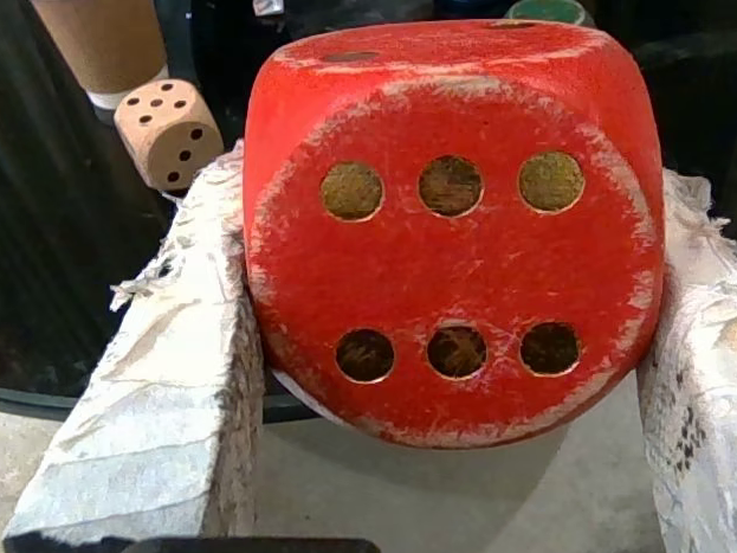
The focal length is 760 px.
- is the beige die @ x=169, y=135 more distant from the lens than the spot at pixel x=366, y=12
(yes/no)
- No
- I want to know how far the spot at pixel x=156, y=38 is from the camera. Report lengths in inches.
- Approximately 20.2 in.
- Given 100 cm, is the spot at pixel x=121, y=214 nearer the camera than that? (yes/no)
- Yes
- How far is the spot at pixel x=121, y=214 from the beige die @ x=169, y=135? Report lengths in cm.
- It's about 6.0 cm.
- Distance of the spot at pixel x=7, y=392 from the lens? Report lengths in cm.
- It's roughly 37.9 cm from the lens.
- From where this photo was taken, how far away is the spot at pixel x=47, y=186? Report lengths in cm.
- 48.3 cm from the camera.
